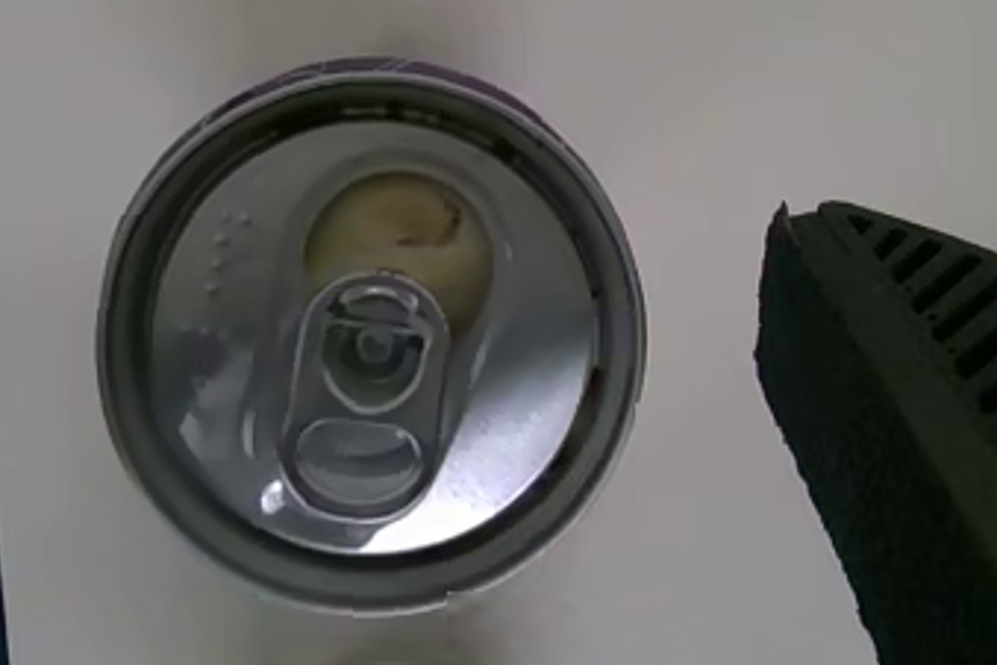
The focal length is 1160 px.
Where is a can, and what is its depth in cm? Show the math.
Pixel: (372, 298)
Endpoints: (177, 142), (562, 527)
Apparent size = √((562 − 177)² + (527 − 142)²) = 544 px
Real size ≈ 5.5 cm
Depth = focal length × real size ÷ apparent size = 1160 × 5.5 ÷ 544 = 11.7 cm
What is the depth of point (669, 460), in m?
0.272
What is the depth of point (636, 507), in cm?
27.2
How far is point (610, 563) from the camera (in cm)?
27.2
